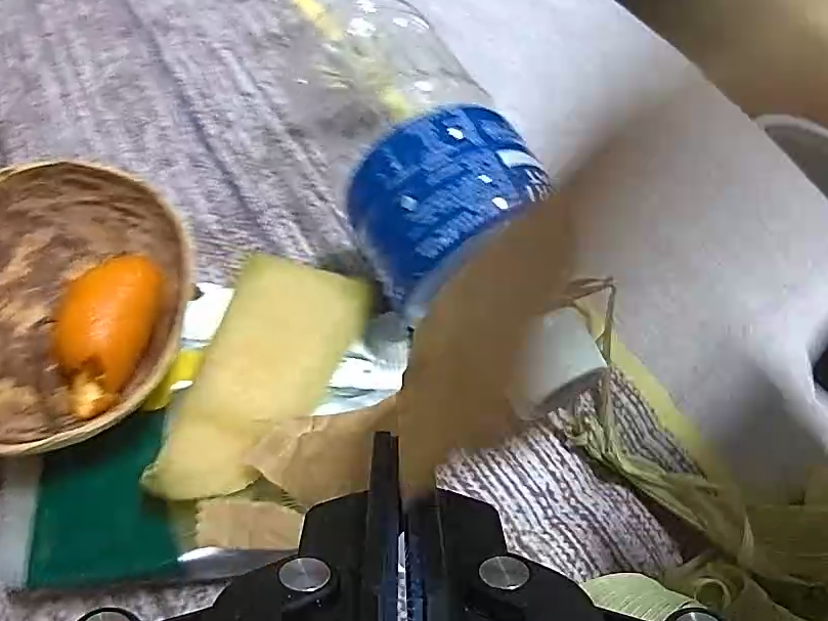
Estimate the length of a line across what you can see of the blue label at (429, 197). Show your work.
Actual size ≈ 5.9 cm
Opposite edges: (368, 257), (508, 123)
Size in the image = √((508 - 368)² + (257 - 123)²) = 194 px
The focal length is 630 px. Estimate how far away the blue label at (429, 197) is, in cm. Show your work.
Depth = focal length × actual size / size in the image = 630 × 5.9 / 194 = 19.2 cm
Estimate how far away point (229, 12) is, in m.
0.30
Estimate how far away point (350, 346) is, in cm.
19.6
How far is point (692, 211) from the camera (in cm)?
26.7
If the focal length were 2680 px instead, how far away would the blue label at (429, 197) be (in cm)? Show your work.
Depth = focal length × actual size / size in the image = 2680 × 5.9 / 194 = 81.5 cm
